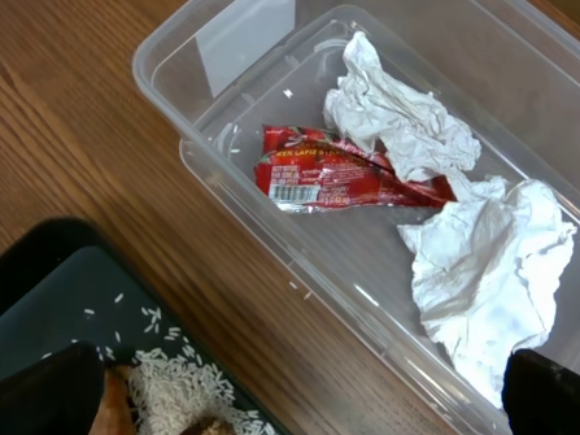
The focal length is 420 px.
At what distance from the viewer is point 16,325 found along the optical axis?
271 mm

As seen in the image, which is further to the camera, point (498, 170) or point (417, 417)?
point (498, 170)

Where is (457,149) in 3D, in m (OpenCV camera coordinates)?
(0.114, -0.046, 0.284)

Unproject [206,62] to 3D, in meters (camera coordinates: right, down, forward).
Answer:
(-0.049, -0.092, 0.251)

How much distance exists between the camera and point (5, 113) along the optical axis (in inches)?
12.15

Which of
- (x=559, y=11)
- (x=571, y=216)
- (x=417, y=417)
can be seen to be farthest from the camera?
(x=559, y=11)

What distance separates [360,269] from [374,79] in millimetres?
135

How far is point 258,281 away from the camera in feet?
0.940

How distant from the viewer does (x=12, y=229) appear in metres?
0.288

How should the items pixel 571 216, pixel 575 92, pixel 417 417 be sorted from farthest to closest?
pixel 571 216 → pixel 417 417 → pixel 575 92

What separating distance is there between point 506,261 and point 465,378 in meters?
0.080

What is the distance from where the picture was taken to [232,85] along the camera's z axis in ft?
0.968

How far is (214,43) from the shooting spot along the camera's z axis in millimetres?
244

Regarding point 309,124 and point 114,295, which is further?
point 309,124

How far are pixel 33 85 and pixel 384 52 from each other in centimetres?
26.8

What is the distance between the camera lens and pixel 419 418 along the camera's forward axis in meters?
0.269

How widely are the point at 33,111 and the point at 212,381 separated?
0.230 metres

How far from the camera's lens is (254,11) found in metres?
0.252

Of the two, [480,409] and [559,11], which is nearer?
[480,409]

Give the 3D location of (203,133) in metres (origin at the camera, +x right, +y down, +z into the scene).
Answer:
(-0.061, -0.059, 0.300)

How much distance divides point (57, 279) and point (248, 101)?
6.97 inches

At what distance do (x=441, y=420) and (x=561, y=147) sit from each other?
0.203 m

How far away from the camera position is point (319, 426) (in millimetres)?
266
